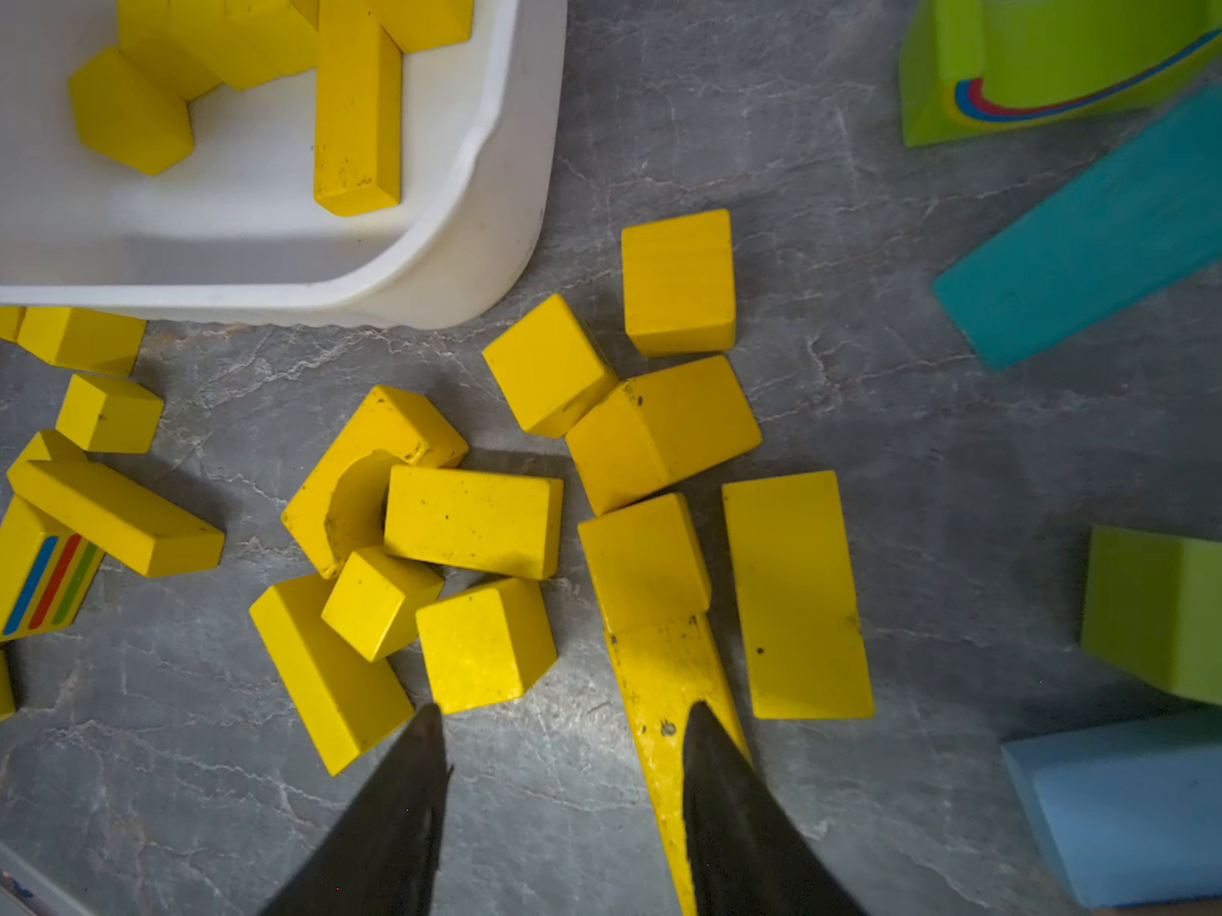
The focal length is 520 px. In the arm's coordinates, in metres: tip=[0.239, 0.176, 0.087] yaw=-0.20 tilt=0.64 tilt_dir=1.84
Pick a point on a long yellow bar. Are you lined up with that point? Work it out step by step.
Long yellow bar: pixel (654, 689)
Where the gripper would land, going straight down: (626, 649)
Error right in the image ~ 0.008 m
Error up in the image ~ -0.011 m
Image right, in the arm's axes = (cos(yaw), sin(yaw)) = (cos(-0.20), sin(-0.20)) = (0.980, -0.199)
Image up, in the arm's axes = (-sin(yaw), cos(yaw)) = (0.199, 0.980)
Move = error right * image right + error up * image up = 0.008 * (0.980, -0.199) + (-0.011) * (0.199, 0.980) = (0.006, -0.012) m
Goal = tip + move = (0.239, 0.176) + (0.006, -0.012) = (0.245, 0.164) m
Length of the move = sqrt(0.006**2 + (-0.012)**2) = 0.013 m
Lined up (within 0.02 m)? 0.013 < 0.02, so yes
